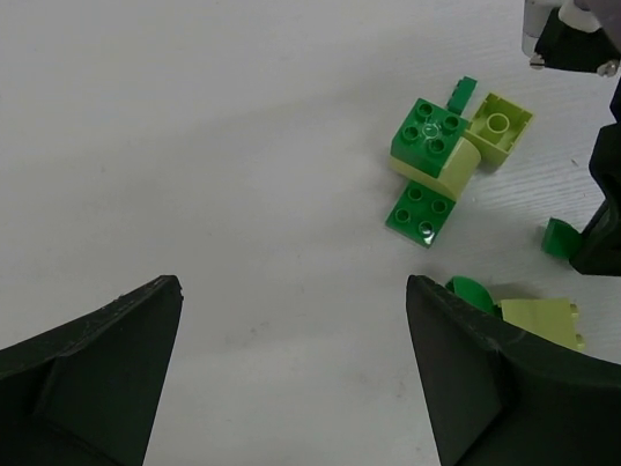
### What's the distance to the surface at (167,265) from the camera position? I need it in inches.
12.0 inches.

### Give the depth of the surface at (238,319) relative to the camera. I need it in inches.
11.4 inches.

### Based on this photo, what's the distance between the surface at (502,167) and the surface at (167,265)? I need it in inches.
9.0 inches.

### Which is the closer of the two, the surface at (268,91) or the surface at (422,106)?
The surface at (422,106).

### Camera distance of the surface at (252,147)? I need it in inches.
12.5 inches.

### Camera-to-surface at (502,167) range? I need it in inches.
11.4 inches.

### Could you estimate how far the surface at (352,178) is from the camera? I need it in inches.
11.8 inches.

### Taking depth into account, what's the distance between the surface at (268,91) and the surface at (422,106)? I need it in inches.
4.8 inches.

